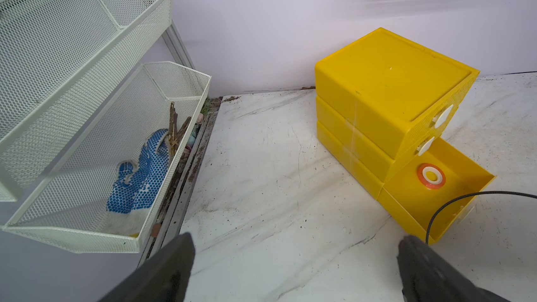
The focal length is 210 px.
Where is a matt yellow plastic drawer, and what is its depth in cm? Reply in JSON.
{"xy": [395, 87], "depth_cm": 34.4}
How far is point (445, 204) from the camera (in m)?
0.422
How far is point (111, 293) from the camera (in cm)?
6.2
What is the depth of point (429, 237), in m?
0.356
